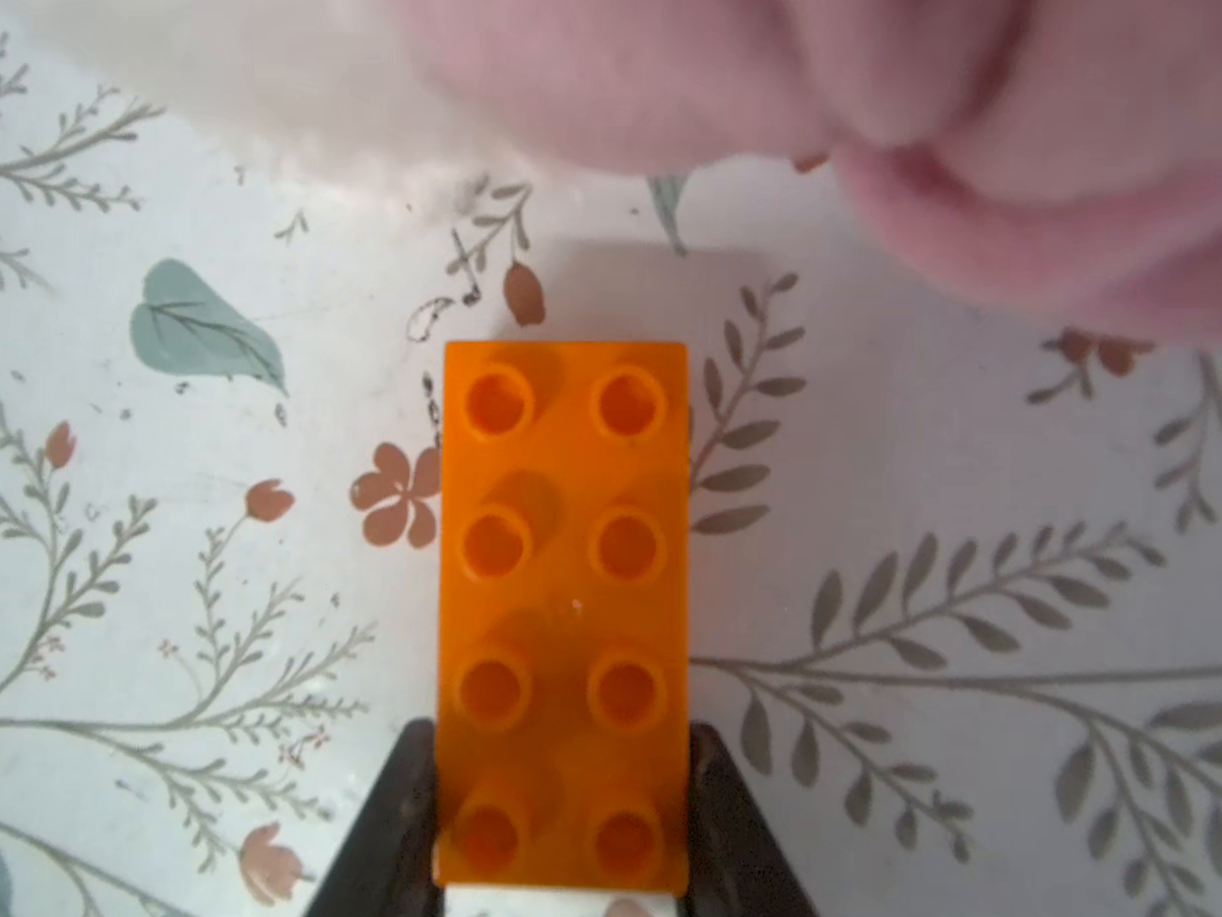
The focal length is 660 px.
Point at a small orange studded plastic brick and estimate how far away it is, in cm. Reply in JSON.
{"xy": [565, 420], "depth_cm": 8.7}
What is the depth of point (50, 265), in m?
0.12
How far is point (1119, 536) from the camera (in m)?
0.09
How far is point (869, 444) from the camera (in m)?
0.10
